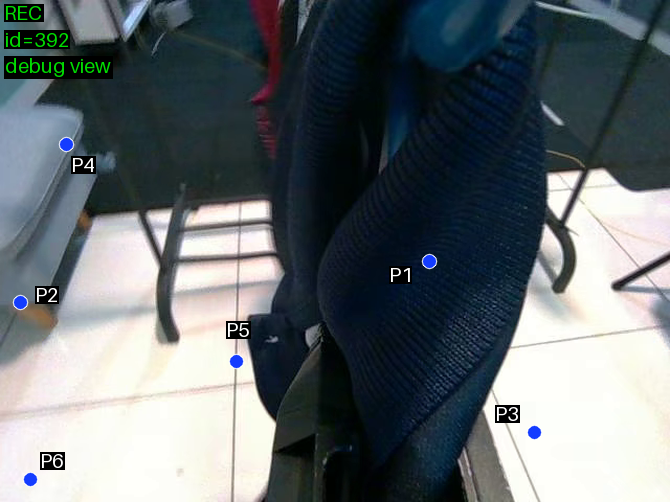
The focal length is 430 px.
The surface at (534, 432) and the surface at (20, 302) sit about one hundred ten centimetres from each other.
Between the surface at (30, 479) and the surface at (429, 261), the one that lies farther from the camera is the surface at (30, 479).
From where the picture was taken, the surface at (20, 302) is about ninety-one centimetres away.
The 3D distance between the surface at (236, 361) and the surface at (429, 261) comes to ninety-five centimetres.
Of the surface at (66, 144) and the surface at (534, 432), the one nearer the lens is the surface at (534, 432).
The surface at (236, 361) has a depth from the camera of ninety-five centimetres.
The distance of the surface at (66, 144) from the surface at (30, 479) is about seventy-two centimetres.
